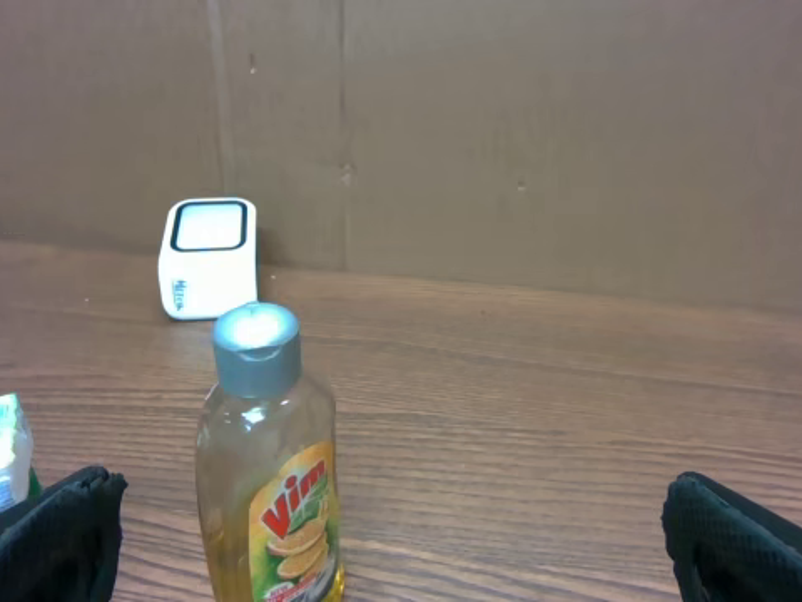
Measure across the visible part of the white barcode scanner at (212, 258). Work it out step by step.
Real span: about 8.8 cm
Edge pixels: (159, 258), (254, 258)
Span in the image = 254 - 159 = 95 px
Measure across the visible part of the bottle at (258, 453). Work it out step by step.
Real span: about 5.3 cm
Edge pixels: (196, 457), (333, 450)
Span in the image = sqrt((333 - 196)^2 + (457 - 450)^2) = 137 px
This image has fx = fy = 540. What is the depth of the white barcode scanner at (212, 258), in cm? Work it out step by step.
Distance = focal length * real span / span in the image = 540 * 8.8 / 95 = 50.0 cm
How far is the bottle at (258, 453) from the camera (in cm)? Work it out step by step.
Distance = focal length * real span / span in the image = 540 * 5.3 / 137 = 20.9 cm
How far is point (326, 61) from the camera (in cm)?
55.9
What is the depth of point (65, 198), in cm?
68.3
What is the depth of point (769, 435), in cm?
39.8
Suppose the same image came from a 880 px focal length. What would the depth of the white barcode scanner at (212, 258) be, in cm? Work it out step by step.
Distance = focal length * real span / span in the image = 880 * 8.8 / 95 = 81.5 cm
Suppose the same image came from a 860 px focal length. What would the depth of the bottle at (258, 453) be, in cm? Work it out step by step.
Distance = focal length * real span / span in the image = 860 * 5.3 / 137 = 33.3 cm
